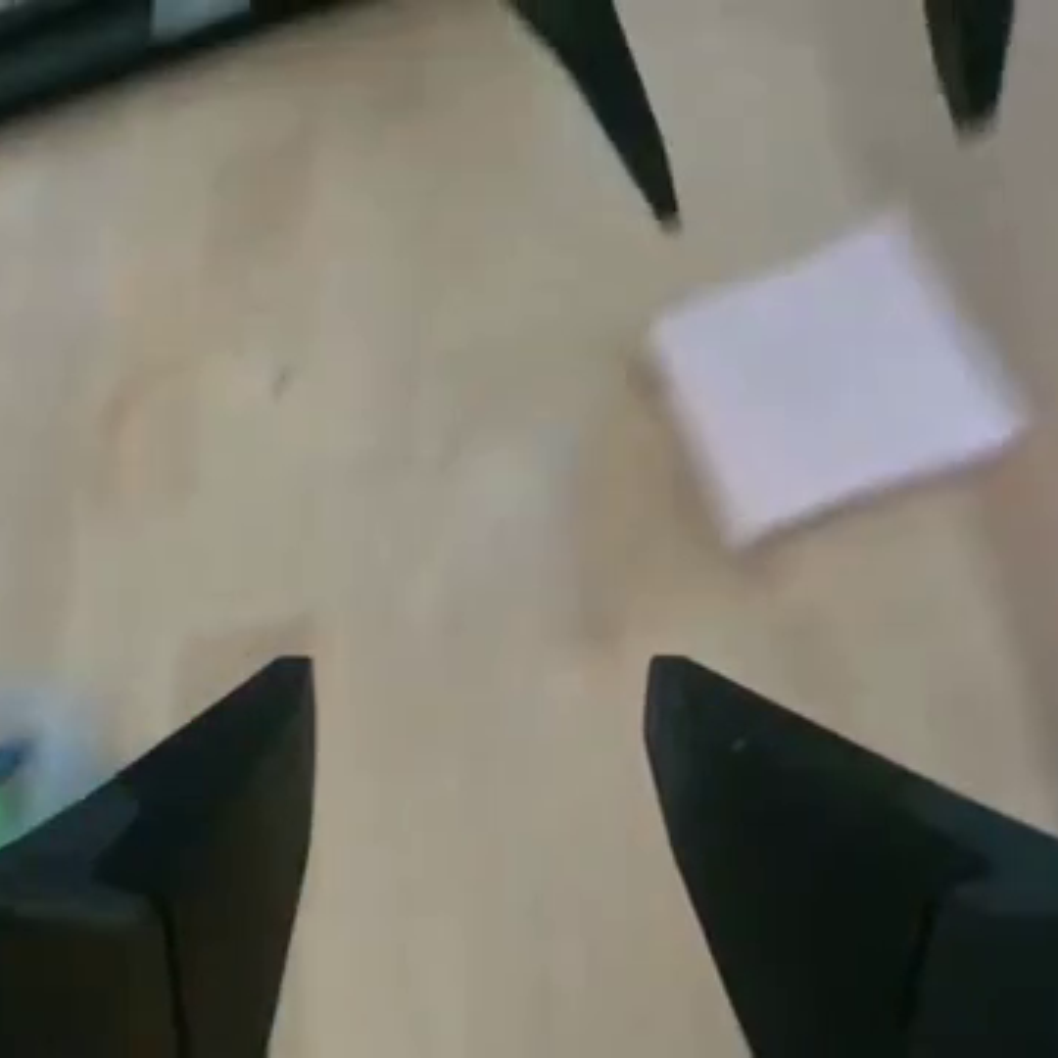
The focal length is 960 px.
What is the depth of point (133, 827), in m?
0.067
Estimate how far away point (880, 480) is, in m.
0.249
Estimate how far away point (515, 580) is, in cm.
28.1
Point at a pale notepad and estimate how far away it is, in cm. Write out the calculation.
Pixel: (839, 392)
Edges: (688, 444), (969, 323)
Size in the image = √((969 − 688)² + (444 − 323)²) = 306 px
Actual size ≈ 8.1 cm
Depth = focal length × actual size / size in the image = 960 × 8.1 / 306 = 25.4 cm
